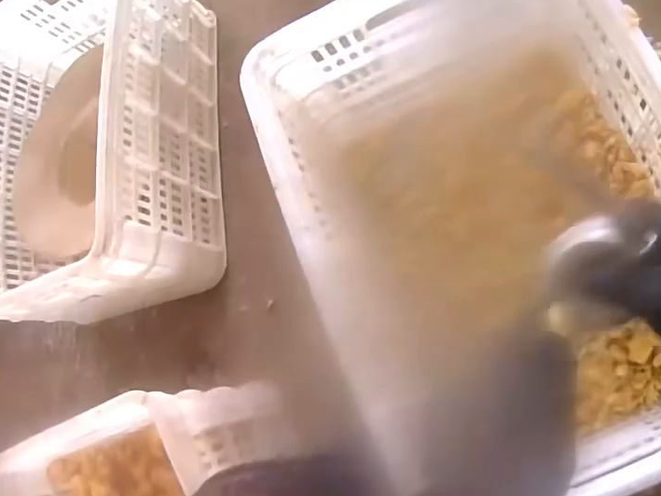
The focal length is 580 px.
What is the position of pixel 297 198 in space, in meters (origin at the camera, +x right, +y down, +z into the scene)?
(-0.031, -0.046, 0.523)

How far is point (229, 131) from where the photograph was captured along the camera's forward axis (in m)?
0.888

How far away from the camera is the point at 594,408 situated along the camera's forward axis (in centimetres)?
31.0

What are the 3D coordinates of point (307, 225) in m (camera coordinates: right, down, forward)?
(-0.021, -0.020, 0.511)

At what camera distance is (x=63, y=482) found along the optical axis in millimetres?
710

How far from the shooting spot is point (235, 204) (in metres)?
0.860

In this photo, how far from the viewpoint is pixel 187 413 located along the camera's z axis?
1.950 ft

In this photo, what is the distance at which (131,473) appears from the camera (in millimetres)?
696

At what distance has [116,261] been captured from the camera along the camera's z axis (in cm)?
63.6

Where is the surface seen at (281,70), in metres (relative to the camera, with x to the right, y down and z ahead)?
(-0.057, -0.190, 0.594)

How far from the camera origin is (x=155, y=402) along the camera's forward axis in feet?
1.772

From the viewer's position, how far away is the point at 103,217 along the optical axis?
1.977 feet
